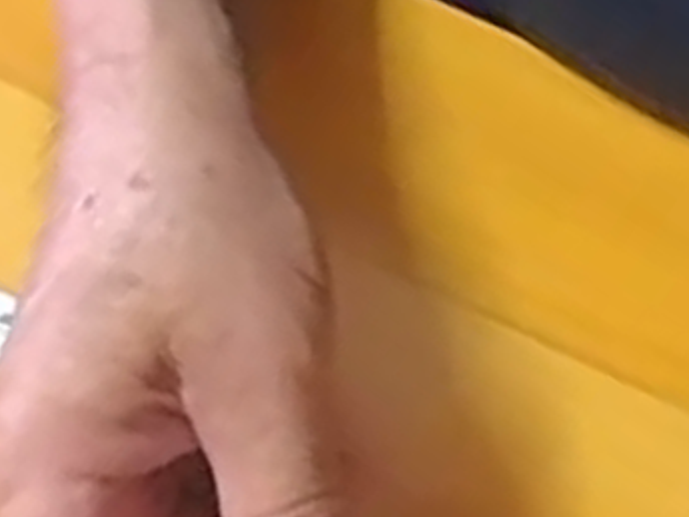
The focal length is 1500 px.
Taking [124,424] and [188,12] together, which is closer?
[124,424]

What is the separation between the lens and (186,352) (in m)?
0.278

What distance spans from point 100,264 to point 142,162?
0.070 feet

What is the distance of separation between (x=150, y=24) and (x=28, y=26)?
5.49 inches

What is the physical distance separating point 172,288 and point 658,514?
143 millimetres

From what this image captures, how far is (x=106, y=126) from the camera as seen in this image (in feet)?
0.969

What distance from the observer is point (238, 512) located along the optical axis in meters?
0.282

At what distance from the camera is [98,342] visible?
27.7cm

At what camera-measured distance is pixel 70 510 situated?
27.3 centimetres

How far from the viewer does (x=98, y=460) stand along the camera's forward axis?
275 mm

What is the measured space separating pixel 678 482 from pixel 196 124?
0.150 meters

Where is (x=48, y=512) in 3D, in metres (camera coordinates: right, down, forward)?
(-0.054, 0.046, 0.272)

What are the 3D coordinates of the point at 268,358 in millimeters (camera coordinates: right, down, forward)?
(-14, 19, 277)

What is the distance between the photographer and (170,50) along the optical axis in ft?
0.988

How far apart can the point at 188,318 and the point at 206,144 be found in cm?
3.5

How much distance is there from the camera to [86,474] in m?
0.274

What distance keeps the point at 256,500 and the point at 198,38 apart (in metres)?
0.094

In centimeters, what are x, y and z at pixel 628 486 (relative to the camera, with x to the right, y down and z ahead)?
(6.8, 5.5, 35.7)

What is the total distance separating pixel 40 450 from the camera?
27.4cm
